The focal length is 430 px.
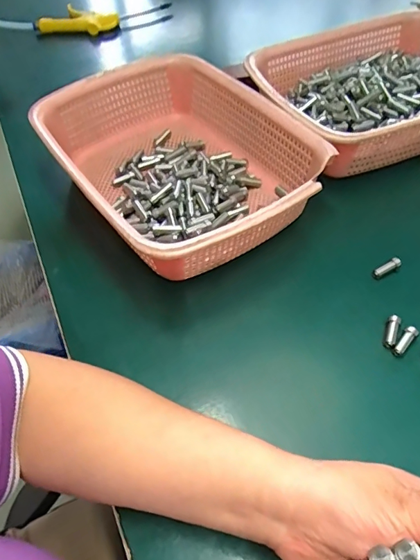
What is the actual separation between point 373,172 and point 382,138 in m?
0.051

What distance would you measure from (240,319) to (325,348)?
7.4 cm

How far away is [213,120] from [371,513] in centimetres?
42.8

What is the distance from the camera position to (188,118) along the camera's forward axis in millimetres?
553

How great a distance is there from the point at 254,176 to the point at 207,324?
0.595ft

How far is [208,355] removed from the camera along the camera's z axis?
37.2 centimetres

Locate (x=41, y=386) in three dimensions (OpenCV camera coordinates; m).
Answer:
(-0.108, 0.068, 0.278)

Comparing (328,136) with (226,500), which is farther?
(328,136)

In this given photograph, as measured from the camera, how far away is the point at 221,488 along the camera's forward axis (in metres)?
0.237

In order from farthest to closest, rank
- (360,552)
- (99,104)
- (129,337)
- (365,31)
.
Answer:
(365,31) → (99,104) → (129,337) → (360,552)

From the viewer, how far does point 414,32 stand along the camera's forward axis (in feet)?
1.891

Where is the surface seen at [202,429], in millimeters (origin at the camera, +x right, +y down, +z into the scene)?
(-5, 90, 261)

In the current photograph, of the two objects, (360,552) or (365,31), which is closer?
(360,552)

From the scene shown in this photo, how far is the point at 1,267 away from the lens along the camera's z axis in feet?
3.774

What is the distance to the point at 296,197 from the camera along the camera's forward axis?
1.201ft

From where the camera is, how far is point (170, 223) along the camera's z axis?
409mm

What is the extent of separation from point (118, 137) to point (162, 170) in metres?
0.088

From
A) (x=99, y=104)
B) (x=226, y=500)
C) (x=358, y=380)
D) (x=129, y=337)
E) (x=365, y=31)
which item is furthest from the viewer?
(x=365, y=31)

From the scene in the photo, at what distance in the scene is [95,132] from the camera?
1.703 feet

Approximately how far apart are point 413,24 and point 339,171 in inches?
11.09

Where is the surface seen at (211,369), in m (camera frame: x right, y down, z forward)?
(0.001, 0.075, 0.367)

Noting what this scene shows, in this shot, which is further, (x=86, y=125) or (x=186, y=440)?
(x=86, y=125)

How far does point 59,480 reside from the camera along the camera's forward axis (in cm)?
26.6
